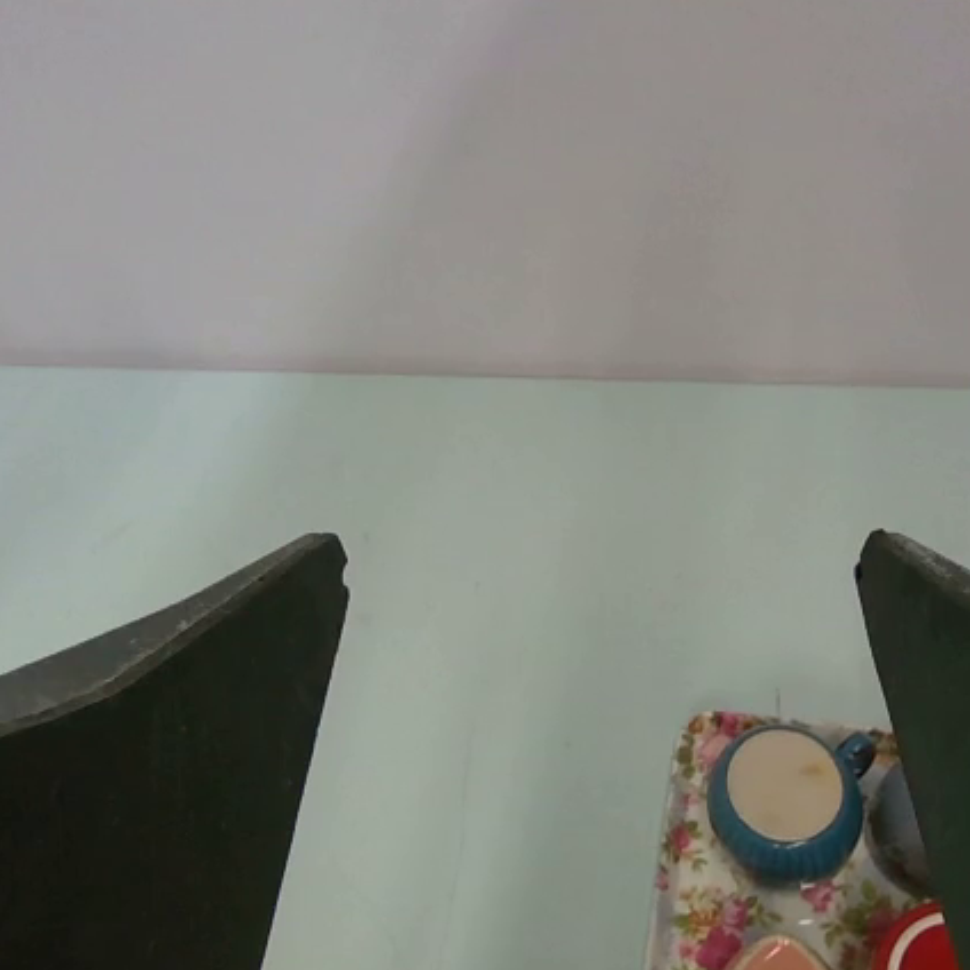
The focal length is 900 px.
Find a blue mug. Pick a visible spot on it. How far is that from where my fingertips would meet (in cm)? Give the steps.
Where the fingertips would meet: at (599, 553), depth ≈ 14.9 cm
Blue mug: at (776, 859), depth ≈ 46.3 cm
Forward = object depth − fingertip depth = 46.3 − 14.9 = 31.4 cm
Right of the fingertips ≈ 8.9 cm
Down from the fingertips ≈ 19.5 cm
Total distance = √(forward² + right² + down²) = √(31.4² + 8.9² + 19.5²) = 38.0 cm
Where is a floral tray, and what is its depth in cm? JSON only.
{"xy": [712, 909], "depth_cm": 50.2}
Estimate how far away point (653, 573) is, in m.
0.666
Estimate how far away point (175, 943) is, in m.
0.091
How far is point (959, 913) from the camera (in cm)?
11.0
